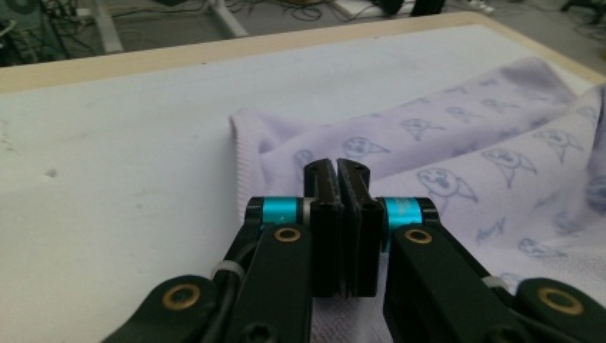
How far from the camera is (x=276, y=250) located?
64 mm

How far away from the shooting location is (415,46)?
1.180ft

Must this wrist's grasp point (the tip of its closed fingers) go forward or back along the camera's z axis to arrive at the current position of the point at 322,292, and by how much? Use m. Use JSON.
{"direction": "back", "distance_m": 0.032}

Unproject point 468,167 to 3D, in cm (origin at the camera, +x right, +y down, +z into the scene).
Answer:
(9.3, -0.2, 17.5)

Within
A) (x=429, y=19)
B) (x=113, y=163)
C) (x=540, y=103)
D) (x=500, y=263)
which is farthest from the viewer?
(x=429, y=19)

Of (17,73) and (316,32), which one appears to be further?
(316,32)

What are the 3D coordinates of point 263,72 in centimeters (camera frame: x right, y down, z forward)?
(-3.6, -9.0, 28.0)

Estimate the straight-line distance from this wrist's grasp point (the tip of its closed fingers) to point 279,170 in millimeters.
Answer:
52

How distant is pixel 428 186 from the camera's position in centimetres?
16.7

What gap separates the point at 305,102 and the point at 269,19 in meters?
1.83

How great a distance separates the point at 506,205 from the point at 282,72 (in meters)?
0.21

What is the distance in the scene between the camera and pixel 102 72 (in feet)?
0.86

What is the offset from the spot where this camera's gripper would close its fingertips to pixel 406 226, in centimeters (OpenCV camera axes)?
(1.5, 0.6, -4.0)

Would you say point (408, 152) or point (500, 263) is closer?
point (500, 263)

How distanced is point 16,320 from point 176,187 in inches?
3.47

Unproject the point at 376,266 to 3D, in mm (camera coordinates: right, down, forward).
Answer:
(18, 24, 78)

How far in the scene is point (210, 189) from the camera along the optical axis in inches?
7.35

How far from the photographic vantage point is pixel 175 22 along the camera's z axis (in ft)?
5.53

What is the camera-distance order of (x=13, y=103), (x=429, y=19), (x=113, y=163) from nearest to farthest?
(x=113, y=163) < (x=13, y=103) < (x=429, y=19)

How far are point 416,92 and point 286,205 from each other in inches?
9.87

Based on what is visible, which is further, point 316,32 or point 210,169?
point 316,32

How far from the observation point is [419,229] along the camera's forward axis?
2.83 inches

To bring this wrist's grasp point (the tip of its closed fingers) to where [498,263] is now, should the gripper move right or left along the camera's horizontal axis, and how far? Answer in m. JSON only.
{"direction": "right", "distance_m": 0.095}

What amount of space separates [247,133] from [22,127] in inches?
6.16

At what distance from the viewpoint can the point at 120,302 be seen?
0.14 m

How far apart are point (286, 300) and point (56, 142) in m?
0.21

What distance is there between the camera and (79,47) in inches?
53.98
